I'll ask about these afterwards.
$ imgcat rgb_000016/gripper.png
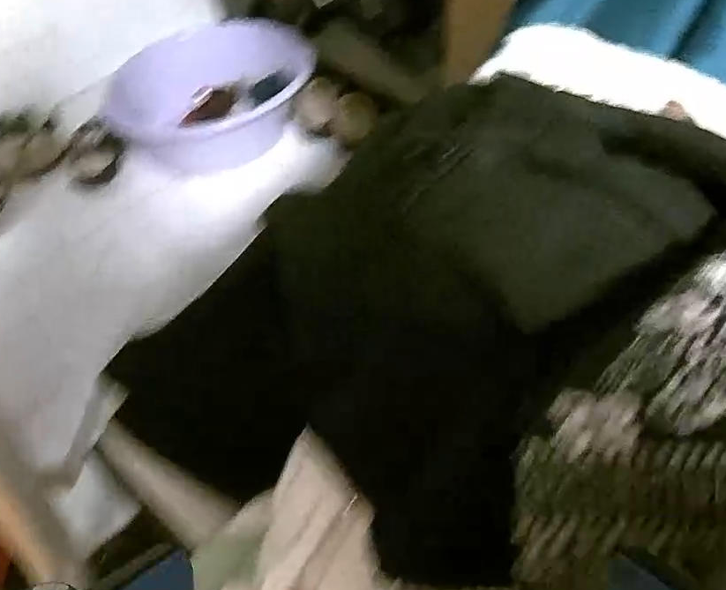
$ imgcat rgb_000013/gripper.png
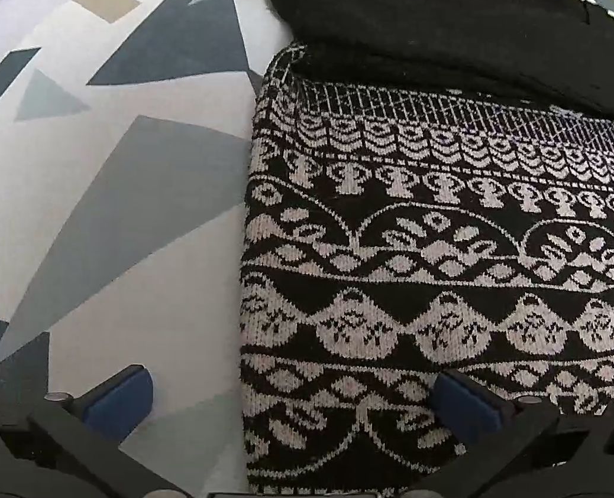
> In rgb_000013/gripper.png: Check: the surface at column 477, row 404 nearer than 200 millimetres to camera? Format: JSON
{"result": true}
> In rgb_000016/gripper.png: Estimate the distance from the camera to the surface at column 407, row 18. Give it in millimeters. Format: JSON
{"result_mm": 1192}
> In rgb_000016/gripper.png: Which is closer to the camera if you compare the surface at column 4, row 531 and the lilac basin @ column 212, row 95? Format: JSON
{"result": "surface at column 4, row 531"}
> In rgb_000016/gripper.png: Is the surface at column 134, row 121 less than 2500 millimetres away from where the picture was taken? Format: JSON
{"result": true}
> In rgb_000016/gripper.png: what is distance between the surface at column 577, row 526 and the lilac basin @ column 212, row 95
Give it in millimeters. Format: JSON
{"result_mm": 1496}
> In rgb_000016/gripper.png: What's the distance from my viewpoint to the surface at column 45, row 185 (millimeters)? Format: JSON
{"result_mm": 1391}
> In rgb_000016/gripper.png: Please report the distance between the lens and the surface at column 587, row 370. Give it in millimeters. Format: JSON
{"result_mm": 222}
